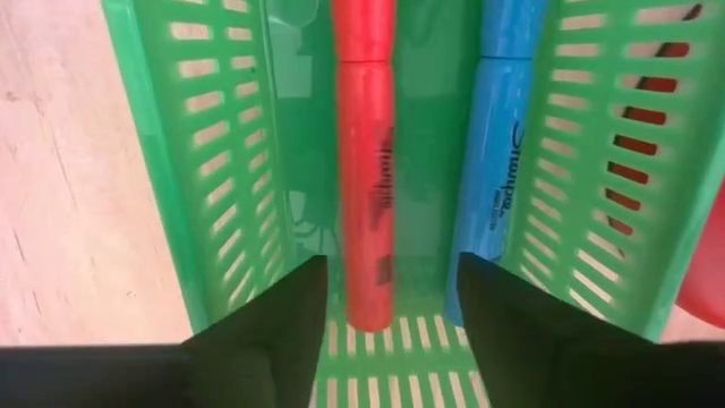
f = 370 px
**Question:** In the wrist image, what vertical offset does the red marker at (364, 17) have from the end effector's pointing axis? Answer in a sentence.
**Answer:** From the hand camera's perspective, the red marker at (364, 17) is offset from the gripper centerline by 68 mm up.

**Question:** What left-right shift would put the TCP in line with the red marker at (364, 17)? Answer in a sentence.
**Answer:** The TCP must translate sideways to align with the red marker at (364, 17), by 9 mm left.

